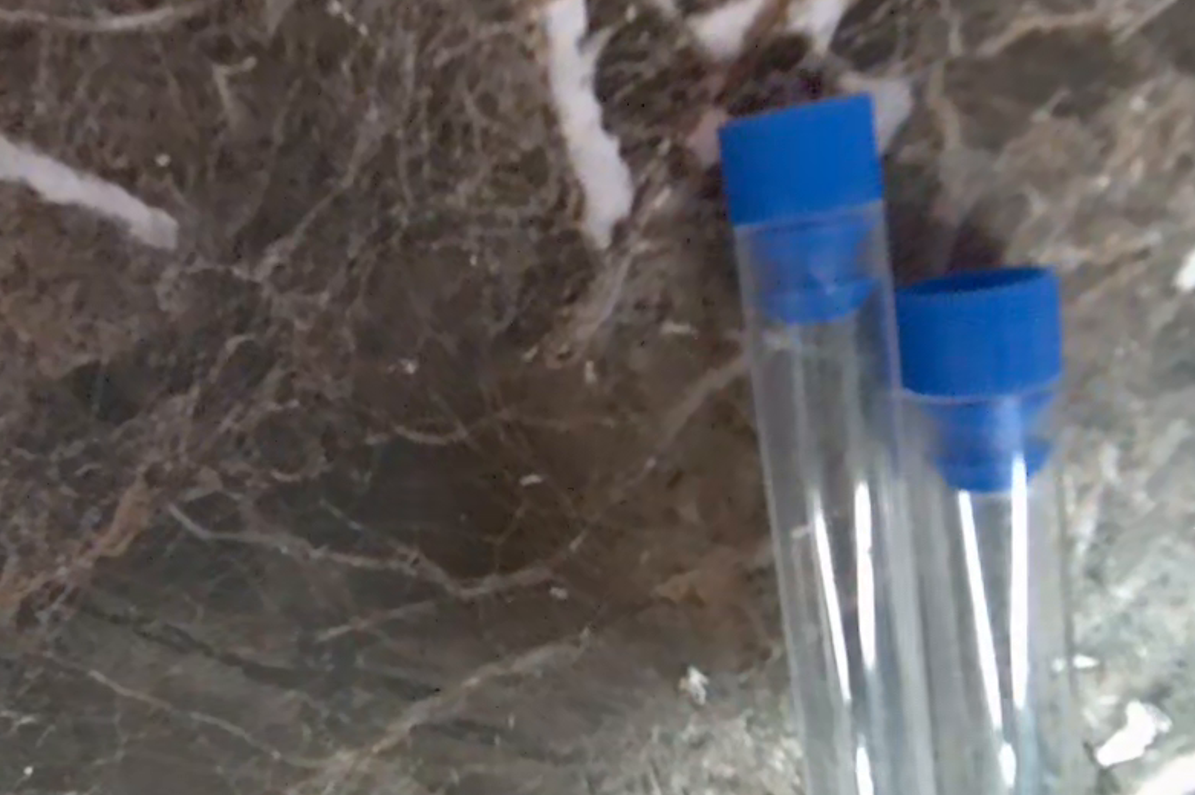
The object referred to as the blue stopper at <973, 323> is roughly 0.9 inches long.
